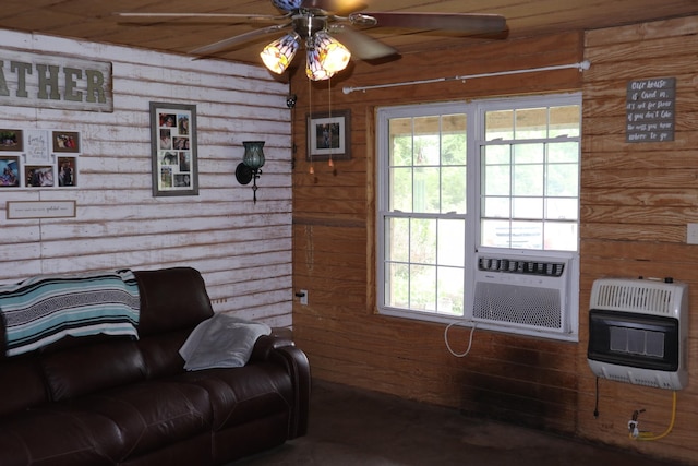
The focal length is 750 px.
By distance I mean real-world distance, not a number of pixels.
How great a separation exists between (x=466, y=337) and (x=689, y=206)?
1648 millimetres

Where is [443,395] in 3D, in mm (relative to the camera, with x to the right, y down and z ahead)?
(644, 1108, 5098)

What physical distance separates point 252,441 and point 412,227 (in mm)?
1931

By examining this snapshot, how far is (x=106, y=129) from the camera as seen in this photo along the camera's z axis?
4.73 m

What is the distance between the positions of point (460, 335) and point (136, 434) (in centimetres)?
228

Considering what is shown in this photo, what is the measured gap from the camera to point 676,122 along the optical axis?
403cm

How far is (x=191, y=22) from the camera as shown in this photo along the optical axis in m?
4.09

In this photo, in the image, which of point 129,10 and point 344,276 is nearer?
point 129,10

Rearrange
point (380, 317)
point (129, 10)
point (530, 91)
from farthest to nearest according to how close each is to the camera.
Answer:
point (380, 317) > point (530, 91) > point (129, 10)

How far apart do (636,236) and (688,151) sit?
1.77 feet

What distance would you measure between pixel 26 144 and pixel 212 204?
140cm

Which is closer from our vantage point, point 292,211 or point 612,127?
point 612,127

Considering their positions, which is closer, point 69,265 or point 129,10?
point 129,10

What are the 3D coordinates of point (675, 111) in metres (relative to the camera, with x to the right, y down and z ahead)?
(1.76, -0.65, 4.04)

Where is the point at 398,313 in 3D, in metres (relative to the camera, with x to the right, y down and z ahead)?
(0.36, 0.58, 5.35)

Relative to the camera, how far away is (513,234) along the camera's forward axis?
15.7 feet

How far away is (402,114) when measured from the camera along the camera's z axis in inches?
207

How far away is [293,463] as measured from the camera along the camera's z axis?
4137 mm

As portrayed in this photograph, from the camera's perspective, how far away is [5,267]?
4.30 metres

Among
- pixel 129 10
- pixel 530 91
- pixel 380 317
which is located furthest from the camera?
pixel 380 317

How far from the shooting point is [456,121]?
16.4 ft

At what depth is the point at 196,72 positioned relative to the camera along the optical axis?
523 cm

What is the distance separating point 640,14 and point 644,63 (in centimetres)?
31
